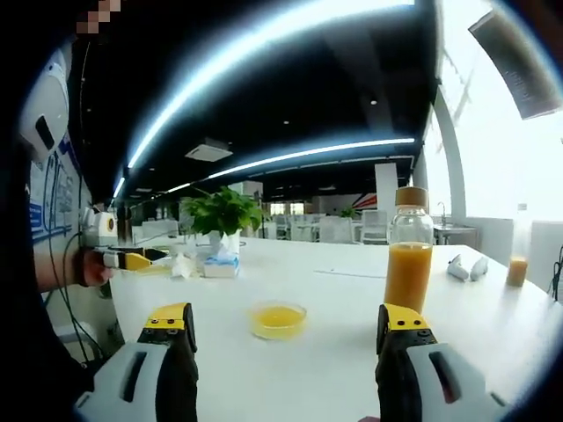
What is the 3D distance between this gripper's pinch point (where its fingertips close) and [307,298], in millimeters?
293

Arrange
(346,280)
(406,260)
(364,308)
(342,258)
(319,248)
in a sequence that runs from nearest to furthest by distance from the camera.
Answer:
(406,260) → (364,308) → (346,280) → (342,258) → (319,248)

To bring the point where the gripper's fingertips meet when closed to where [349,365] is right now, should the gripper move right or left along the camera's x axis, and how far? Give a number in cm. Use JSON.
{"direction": "right", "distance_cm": 6.2}

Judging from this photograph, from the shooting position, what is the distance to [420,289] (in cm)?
19.5

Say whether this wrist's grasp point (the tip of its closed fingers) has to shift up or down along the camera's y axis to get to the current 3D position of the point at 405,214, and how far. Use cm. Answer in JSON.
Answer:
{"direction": "up", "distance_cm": 6.0}

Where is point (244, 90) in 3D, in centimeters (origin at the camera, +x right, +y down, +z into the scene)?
(-68.6, -192.0, 227.2)

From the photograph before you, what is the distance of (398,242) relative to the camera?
0.22m

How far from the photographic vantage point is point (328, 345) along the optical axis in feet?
0.71

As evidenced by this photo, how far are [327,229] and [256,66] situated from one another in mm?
2618

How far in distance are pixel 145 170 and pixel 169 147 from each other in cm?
180.6

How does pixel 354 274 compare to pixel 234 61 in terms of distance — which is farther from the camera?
pixel 234 61

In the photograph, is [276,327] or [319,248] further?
[319,248]

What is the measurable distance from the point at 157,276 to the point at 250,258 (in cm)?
40.9

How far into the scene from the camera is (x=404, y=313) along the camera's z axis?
3.25 inches

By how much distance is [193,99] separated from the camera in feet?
7.34

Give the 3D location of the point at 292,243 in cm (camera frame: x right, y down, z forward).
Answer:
(1.3, 16.9, 122.5)

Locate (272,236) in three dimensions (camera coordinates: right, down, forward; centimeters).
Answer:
(-49.7, 50.6, 505.9)

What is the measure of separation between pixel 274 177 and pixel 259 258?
5229 millimetres

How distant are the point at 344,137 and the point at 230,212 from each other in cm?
379.8

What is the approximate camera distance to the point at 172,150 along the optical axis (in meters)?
3.72

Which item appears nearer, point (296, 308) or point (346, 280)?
point (296, 308)

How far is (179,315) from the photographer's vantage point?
0.08 meters

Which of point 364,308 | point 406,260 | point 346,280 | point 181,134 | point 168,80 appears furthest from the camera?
point 181,134

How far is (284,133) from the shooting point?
362.5 cm

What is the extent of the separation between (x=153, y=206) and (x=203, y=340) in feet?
20.94

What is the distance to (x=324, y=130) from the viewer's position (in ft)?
11.56

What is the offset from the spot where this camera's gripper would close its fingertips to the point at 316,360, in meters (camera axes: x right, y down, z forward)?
(0.022, 0.129, 0.059)
